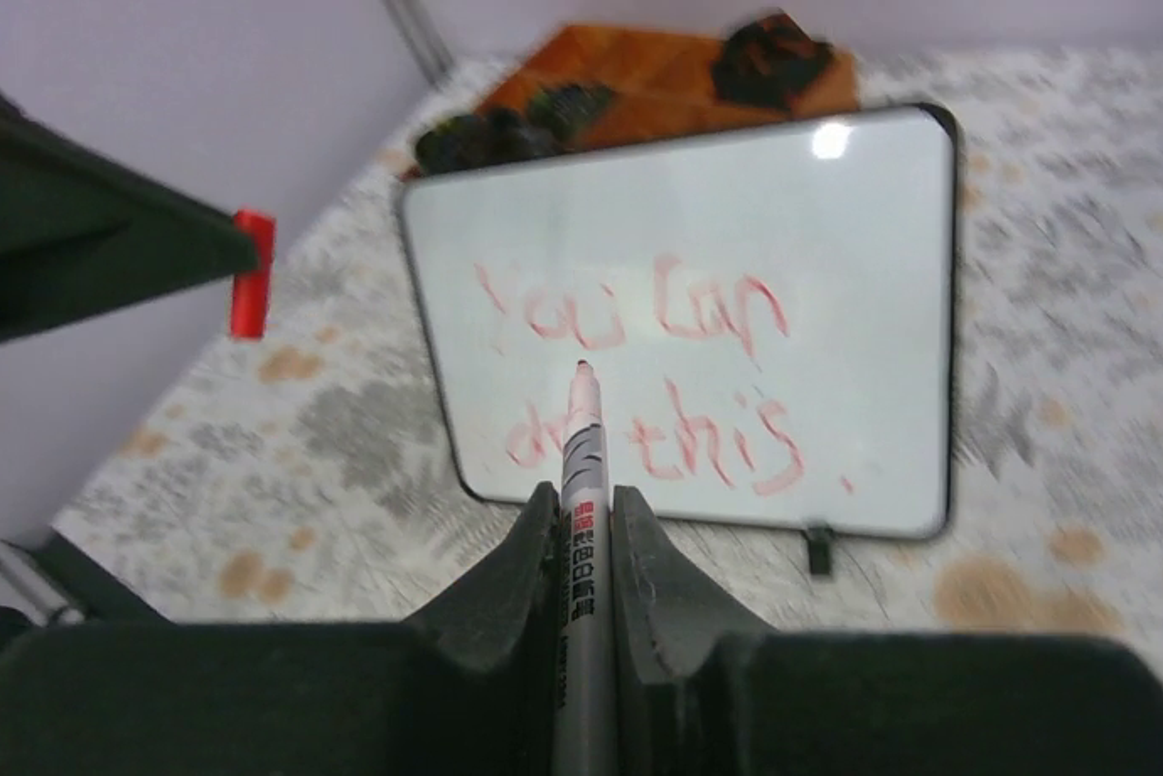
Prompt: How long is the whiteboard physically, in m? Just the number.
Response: 0.290

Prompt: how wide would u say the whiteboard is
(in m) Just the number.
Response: 0.203

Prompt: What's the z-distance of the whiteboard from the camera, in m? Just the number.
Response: 0.353

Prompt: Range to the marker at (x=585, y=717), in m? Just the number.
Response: 0.089

